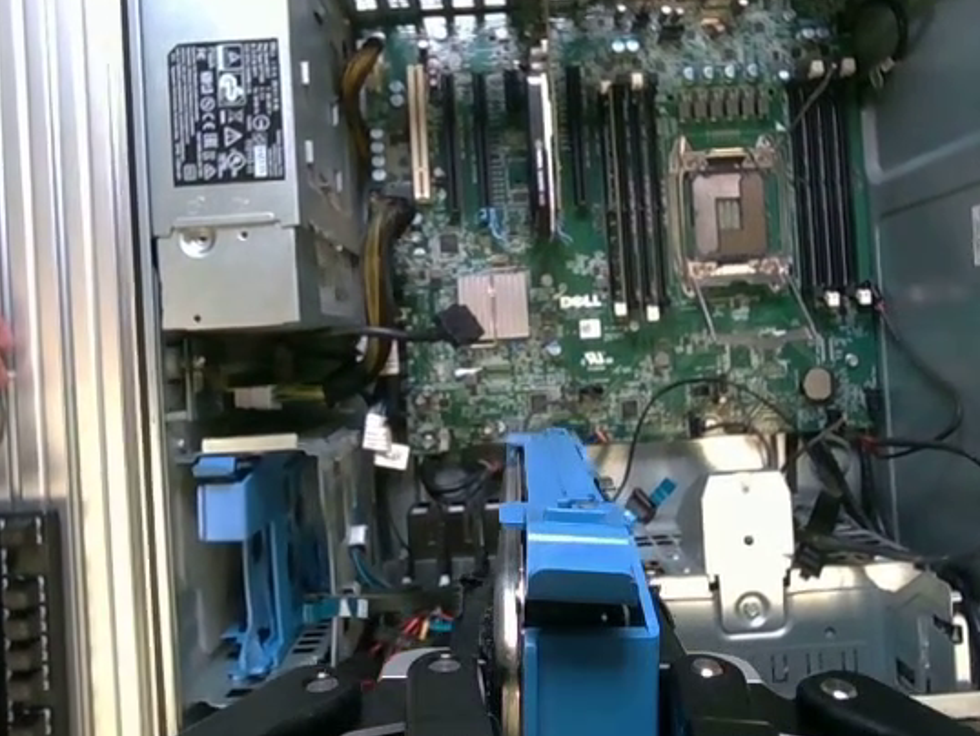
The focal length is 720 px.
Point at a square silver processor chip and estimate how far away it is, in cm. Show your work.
Position in the image: (492, 294)
Endpoints: (492, 272), (495, 339)
Span in the image = √((495 − 492)² + (339 − 272)²) = 67 px
Actual span ≈ 4.3 cm
Depth = focal length × actual span ÷ span in the image = 720 × 4.3 ÷ 67 = 46.2 cm
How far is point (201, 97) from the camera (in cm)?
32.1
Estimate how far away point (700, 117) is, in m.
0.47
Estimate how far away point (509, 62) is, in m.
0.47
